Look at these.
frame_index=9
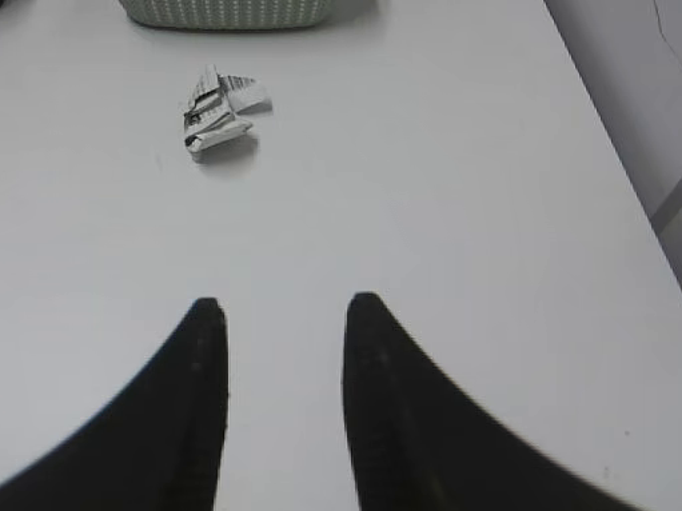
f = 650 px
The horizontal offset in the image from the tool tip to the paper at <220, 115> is 4 cm to the left.
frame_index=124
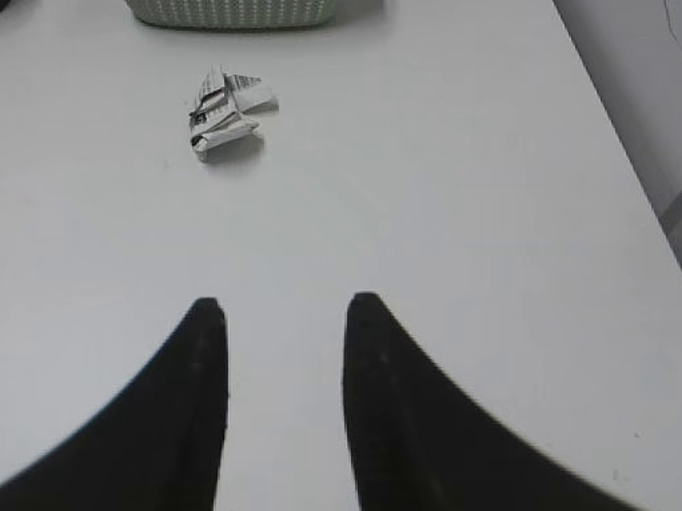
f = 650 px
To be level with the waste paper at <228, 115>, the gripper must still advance 32 cm.
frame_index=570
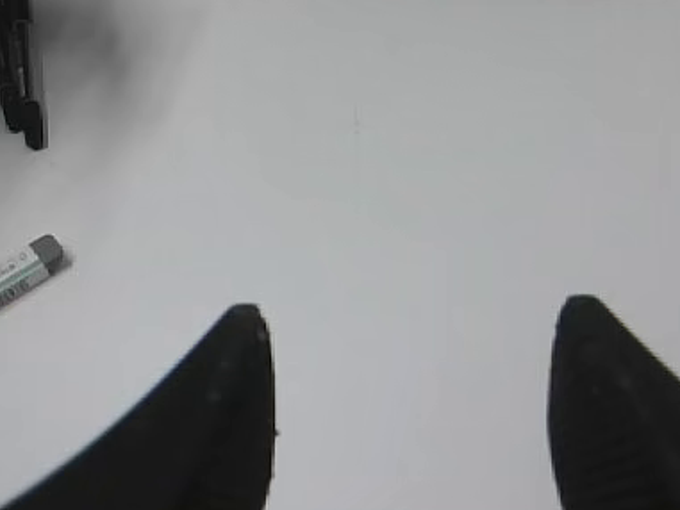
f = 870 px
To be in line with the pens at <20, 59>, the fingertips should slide 20 cm to the left.
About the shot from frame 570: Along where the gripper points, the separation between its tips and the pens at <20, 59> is 35 cm.
